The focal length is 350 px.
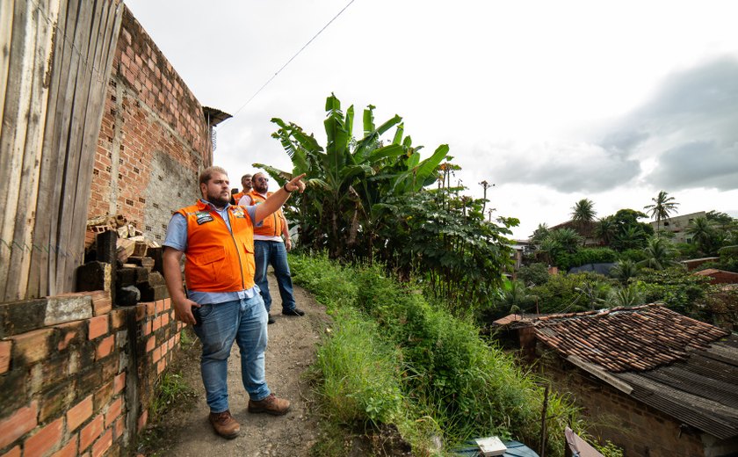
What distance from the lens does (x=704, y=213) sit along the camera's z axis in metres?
42.1

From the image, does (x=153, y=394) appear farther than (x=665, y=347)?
No

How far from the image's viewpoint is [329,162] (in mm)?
7039

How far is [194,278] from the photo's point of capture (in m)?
2.21

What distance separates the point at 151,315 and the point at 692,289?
2596 cm

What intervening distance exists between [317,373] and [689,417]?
7790mm

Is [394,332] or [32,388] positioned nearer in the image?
[32,388]

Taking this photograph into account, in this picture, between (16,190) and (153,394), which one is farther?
(153,394)

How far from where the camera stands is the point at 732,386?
25.4 ft

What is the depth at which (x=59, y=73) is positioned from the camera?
1801 mm

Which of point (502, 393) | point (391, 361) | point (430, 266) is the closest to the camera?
point (391, 361)

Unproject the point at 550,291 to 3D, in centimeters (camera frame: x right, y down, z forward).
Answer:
(1307, 453, 2528)

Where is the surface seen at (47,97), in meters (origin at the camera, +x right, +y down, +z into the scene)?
(-1.58, -0.65, 1.73)

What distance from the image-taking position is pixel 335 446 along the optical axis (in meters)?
2.36

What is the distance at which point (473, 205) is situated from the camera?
6742 millimetres

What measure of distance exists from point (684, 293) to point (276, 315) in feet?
80.1

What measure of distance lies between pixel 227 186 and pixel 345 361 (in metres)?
1.73

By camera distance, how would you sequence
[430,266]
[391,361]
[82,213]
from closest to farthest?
1. [82,213]
2. [391,361]
3. [430,266]

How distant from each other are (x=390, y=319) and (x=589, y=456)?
2.64 m

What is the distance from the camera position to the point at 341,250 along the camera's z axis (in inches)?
290

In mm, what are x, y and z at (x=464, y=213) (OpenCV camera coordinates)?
(1793, -289, 6598)

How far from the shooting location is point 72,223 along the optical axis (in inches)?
76.9

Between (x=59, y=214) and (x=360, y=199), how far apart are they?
18.8 ft
